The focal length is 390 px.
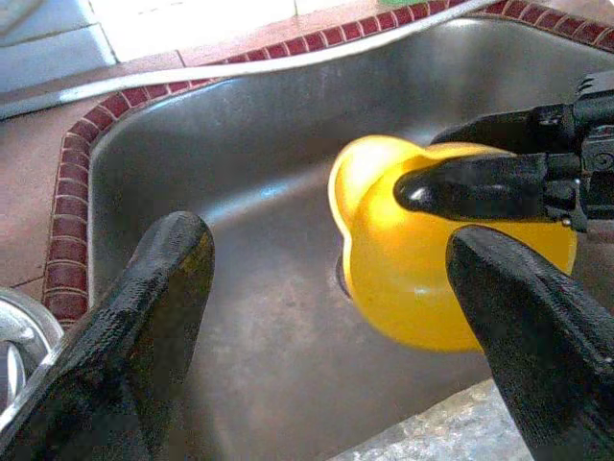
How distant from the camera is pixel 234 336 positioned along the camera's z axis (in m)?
0.328

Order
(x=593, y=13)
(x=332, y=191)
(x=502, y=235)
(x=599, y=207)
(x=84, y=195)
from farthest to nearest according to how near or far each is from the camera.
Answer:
(x=593, y=13), (x=84, y=195), (x=332, y=191), (x=599, y=207), (x=502, y=235)

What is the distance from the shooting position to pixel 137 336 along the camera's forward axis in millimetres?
61

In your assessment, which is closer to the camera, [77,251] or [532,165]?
[532,165]

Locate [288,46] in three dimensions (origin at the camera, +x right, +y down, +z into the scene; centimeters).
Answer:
(-1.9, -16.9, 35.3)

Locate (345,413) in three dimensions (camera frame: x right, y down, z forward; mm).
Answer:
(26, 131, 279)

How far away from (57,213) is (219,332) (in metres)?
0.159

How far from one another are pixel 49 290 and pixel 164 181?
0.177 metres

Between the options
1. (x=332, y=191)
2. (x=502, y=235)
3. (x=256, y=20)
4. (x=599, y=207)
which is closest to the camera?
(x=502, y=235)

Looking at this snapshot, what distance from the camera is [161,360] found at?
0.069 metres

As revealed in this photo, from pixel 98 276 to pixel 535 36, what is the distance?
394mm

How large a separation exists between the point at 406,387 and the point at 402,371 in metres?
0.013

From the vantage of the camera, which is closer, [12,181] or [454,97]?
[12,181]

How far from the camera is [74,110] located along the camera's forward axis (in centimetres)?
31.0

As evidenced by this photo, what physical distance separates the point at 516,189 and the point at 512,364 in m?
0.090

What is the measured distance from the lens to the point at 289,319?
1.112 feet

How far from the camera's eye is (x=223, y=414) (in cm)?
27.7

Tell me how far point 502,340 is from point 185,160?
0.327 meters

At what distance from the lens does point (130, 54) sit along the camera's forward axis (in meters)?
0.371

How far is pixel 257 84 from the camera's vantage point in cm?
34.3

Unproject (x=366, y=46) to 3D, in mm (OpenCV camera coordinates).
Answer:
(53, -170, 354)

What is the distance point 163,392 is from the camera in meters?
0.071
